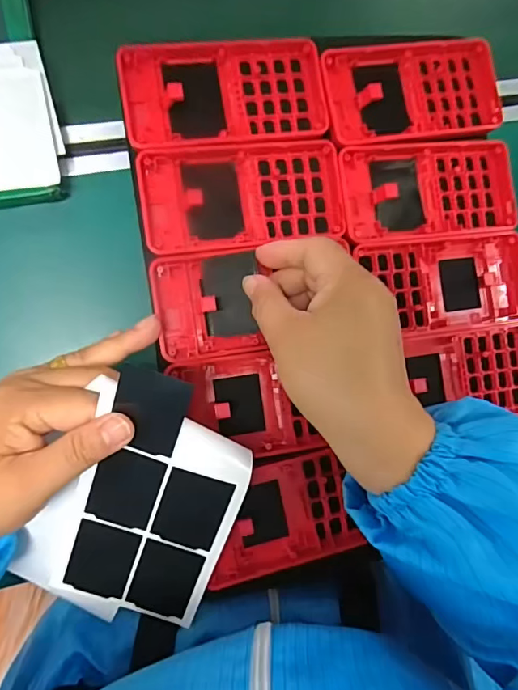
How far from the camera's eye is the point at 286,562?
28.0 centimetres

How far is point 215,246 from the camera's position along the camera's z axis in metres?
0.28

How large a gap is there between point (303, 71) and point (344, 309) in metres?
0.18

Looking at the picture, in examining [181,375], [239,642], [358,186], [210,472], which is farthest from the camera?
[358,186]

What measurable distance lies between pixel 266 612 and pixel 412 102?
34.2cm

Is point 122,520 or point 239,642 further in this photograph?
point 122,520

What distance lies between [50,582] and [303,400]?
0.18 metres

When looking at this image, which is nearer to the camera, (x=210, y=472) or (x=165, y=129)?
(x=210, y=472)

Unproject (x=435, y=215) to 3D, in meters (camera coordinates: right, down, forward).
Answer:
(0.119, -0.087, 0.313)

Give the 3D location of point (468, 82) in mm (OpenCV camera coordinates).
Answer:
(148, -185, 327)

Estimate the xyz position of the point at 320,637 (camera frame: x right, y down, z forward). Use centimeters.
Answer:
(2.8, 13.4, 21.5)

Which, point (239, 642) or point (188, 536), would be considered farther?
point (188, 536)

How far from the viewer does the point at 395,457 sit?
208 millimetres

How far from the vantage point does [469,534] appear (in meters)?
0.19

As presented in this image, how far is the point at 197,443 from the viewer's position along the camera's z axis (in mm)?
242

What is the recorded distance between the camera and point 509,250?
316mm

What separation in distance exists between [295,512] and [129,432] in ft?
0.40

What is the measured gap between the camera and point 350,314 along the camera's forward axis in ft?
0.70

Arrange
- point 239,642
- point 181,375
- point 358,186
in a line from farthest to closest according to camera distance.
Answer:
point 358,186 > point 181,375 > point 239,642

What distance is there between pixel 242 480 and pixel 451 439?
0.342ft

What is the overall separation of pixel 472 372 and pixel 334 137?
0.18m

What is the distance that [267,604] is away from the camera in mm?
283

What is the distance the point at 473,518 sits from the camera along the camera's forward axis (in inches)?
7.57
